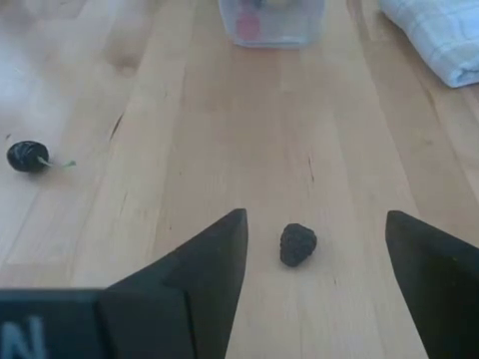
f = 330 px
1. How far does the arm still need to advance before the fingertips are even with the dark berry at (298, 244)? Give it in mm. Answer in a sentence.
The gripper's remaining advance to be level with the dark berry at (298, 244) is 84mm.
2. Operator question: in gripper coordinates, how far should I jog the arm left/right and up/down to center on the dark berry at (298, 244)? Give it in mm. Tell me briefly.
The gripper should go 2mm to the left and 56mm down.
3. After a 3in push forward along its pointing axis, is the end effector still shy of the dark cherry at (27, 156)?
yep
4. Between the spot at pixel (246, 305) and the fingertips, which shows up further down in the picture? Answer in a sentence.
In the picture, the spot at pixel (246, 305) appears further down.
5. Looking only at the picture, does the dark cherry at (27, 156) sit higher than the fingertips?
Yep.
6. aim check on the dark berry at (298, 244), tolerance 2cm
nope
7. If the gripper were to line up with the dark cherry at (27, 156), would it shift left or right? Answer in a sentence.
In the photo, the dark cherry at (27, 156) is found to the left of the gripper.
